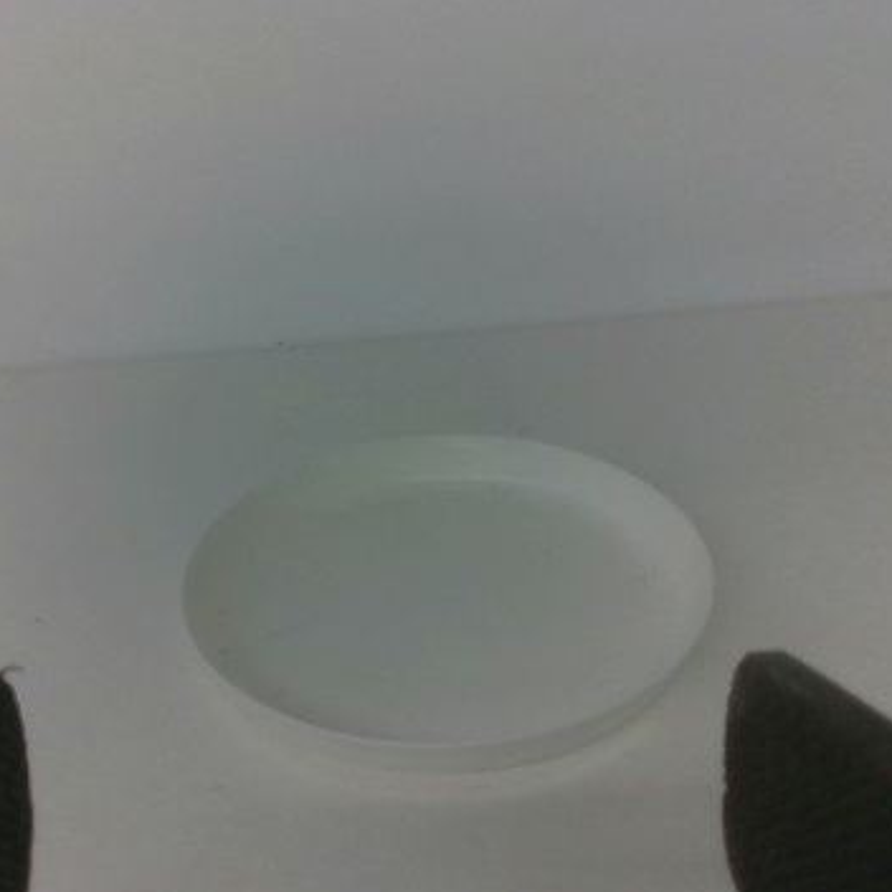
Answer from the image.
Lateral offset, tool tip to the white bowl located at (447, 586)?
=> 0.035 metres right
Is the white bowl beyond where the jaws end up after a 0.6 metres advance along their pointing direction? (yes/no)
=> no
